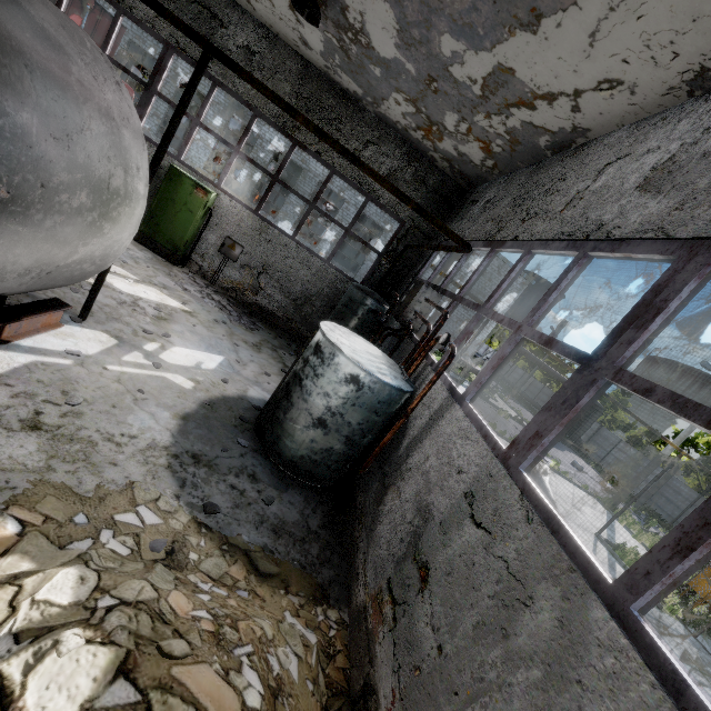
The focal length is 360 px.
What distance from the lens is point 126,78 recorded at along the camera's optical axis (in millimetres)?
43625

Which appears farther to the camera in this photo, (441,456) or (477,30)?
(477,30)

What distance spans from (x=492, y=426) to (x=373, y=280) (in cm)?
1227

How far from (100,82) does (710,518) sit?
256 inches

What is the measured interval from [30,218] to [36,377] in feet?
6.86

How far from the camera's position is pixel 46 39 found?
327cm

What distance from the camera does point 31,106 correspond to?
299cm

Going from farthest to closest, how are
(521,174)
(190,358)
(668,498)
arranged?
1. (668,498)
2. (521,174)
3. (190,358)

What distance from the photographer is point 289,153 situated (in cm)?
1053

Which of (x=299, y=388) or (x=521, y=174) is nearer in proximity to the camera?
(x=299, y=388)

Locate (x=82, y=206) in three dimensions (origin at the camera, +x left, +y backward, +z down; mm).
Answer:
(2938, -3830, -1610)

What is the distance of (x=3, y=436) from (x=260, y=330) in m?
7.23

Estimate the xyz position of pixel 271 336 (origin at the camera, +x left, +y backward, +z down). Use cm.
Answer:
(253, -1074, -59)

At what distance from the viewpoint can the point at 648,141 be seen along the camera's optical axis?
4230 mm

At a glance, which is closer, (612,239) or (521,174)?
(612,239)

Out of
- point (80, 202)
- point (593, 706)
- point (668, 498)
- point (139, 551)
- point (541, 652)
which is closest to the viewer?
point (593, 706)

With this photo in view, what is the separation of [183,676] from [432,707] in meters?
1.82

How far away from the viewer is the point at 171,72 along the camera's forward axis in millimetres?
29234

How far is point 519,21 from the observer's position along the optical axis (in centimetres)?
449

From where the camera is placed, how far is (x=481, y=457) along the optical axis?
369 cm

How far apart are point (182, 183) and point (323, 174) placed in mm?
24618

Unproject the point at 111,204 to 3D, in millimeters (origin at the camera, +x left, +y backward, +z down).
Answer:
(2926, -4266, -1806)

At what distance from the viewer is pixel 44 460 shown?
141 inches
